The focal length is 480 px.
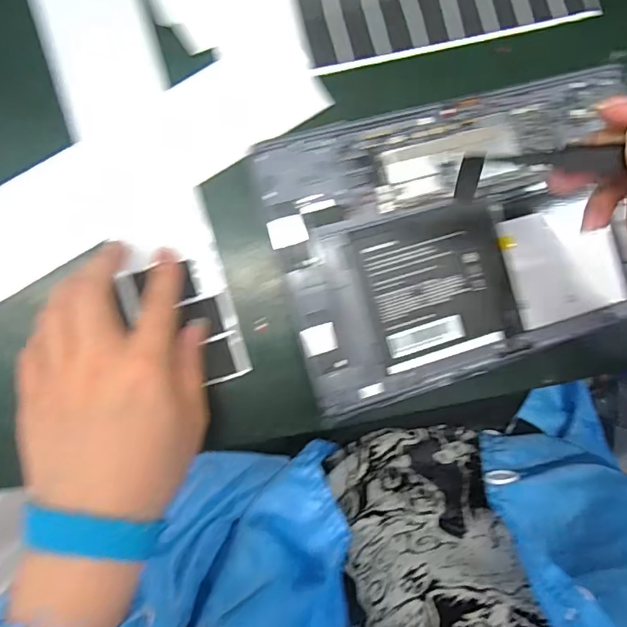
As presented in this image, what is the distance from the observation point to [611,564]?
8.15 inches

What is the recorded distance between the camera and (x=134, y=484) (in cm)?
24.3

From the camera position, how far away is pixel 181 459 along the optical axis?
26.7 centimetres

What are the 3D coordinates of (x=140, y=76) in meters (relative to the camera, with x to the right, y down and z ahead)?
(-0.106, -0.146, 0.311)

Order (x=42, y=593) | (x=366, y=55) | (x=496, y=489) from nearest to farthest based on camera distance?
(x=42, y=593), (x=496, y=489), (x=366, y=55)

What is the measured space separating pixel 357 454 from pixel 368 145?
24.0cm

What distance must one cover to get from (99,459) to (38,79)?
235 millimetres

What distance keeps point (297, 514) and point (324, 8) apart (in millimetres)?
340

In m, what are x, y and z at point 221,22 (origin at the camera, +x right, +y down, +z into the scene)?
(-0.057, -0.183, 0.312)

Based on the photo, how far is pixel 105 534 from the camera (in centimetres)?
23.7

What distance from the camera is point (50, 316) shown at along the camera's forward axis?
26.1 centimetres

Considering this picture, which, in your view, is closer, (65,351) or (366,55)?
(65,351)

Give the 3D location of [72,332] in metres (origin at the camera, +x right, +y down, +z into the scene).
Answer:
(-0.120, 0.009, 0.258)

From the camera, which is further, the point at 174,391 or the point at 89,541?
the point at 174,391

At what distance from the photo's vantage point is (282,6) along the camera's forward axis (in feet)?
1.040

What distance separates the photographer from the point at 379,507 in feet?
1.073

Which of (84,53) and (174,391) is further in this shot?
(84,53)

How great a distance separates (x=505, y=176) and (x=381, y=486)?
23.2 centimetres

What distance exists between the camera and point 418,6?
0.325 metres

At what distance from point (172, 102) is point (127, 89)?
0.027 m

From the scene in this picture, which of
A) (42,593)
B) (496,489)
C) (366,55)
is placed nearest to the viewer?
(42,593)

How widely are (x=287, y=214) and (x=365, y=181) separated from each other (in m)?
0.052

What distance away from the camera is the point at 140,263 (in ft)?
0.997
